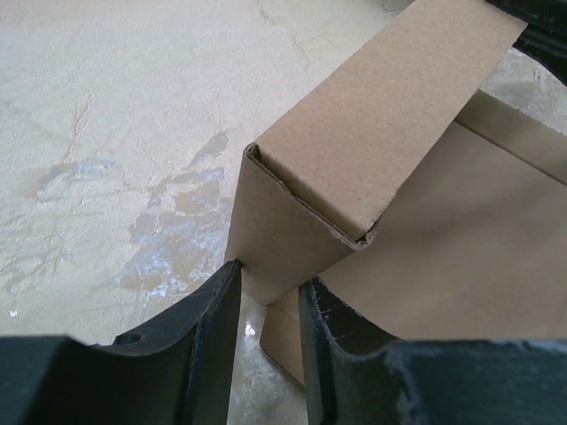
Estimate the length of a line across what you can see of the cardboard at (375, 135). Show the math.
Real span: about 12.6 cm
Edge pixels: (237, 257), (511, 17)
Span in the image = sqrt((511 - 237)^2 + (257 - 17)^2) = 364 px
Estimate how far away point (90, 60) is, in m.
0.252
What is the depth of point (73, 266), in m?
0.186
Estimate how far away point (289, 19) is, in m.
0.293
